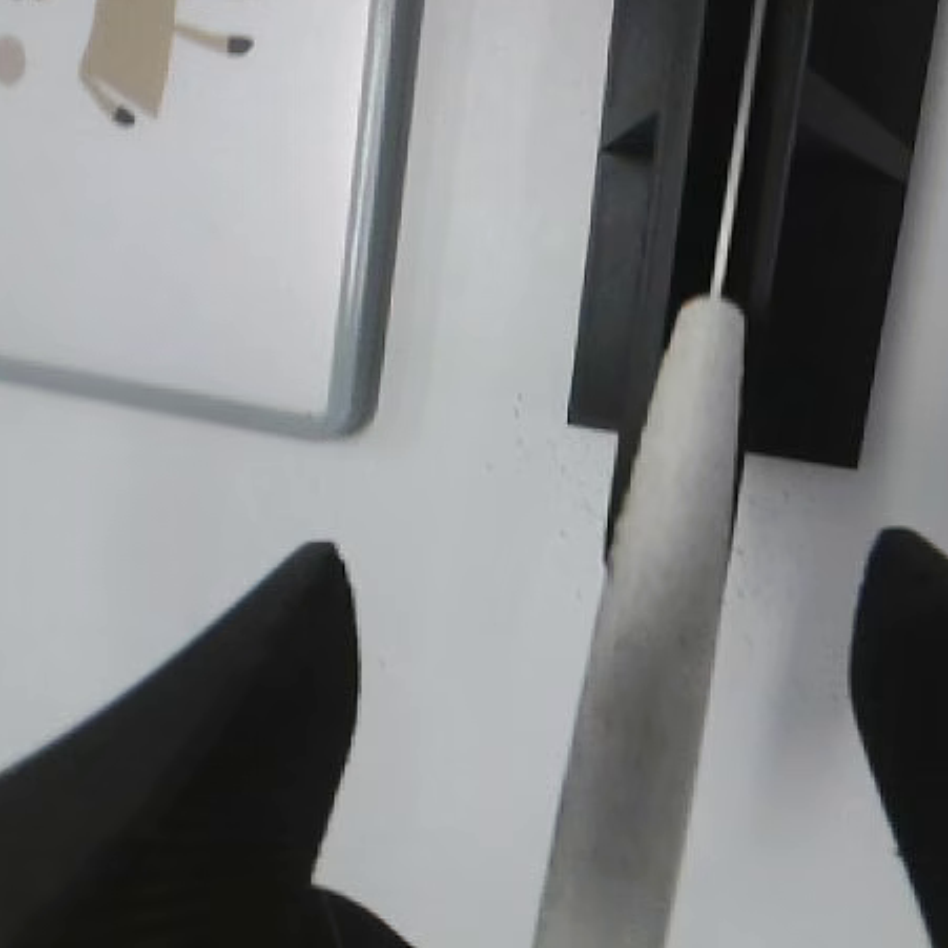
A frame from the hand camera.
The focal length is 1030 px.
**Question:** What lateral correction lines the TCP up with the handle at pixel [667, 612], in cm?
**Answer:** right: 0.8

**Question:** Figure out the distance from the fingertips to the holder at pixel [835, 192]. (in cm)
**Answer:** 16.5

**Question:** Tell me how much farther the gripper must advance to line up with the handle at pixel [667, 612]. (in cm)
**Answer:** 1.0

